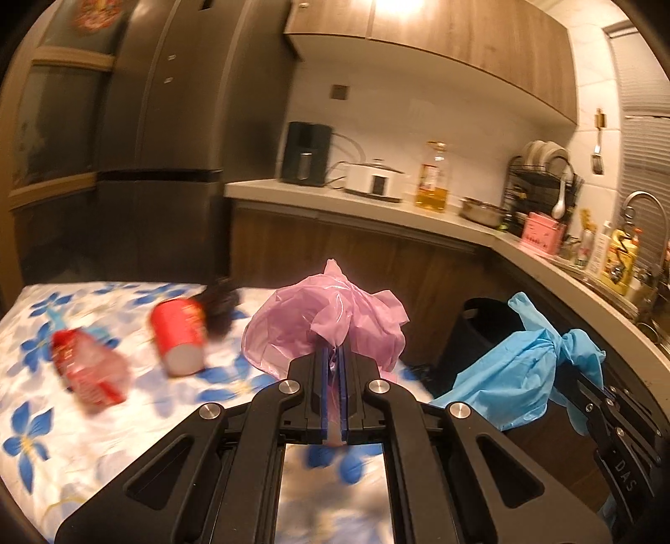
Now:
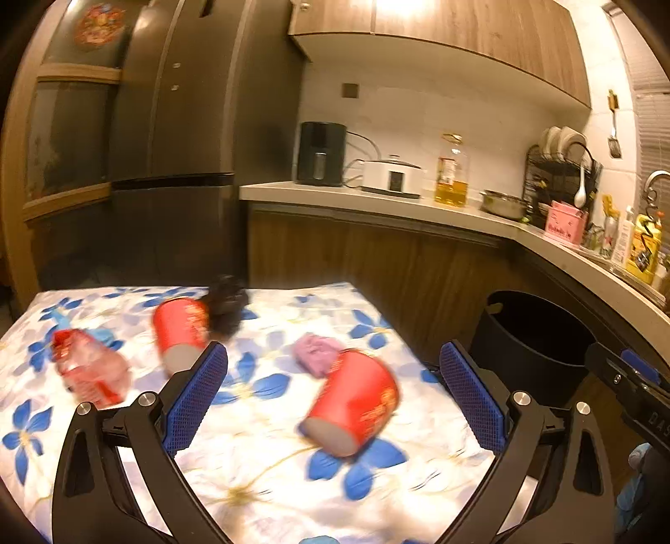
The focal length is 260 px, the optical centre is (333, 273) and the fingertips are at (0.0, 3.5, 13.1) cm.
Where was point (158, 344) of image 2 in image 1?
[156, 343]
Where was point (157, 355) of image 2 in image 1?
[155, 353]
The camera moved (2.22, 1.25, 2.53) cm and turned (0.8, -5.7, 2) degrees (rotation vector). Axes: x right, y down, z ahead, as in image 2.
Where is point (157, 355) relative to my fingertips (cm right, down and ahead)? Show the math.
Match in image 1: (155, 353)
Lens distortion: large, but it has little effect on this depth
Corrected for the turn = (155, 353) rotated by (-0.8, 5.7, -2) degrees = (193, 358)
Parallax in x = 193 - 157 = 36 px
Pixels from centre = 193 - 333 = -140 px
Depth = (focal length * move right - pixels from centre * move ahead) / parallax = (260 * 2.22 - (-140) * 2.53) / 36 = (577.2 - (-354.2)) / 36 = 931.4 / 36 = 25.9 cm
Right of the camera ~ -22.1 cm
Down from the camera ~ 10.3 cm
Offset = (right, down, depth) - fingertips = (-22.1, 10.3, 25.9) - (0.0, 3.5, 13.1) = (-22.1, 6.8, 12.8) cm
Is that point where the fingertips would close? no
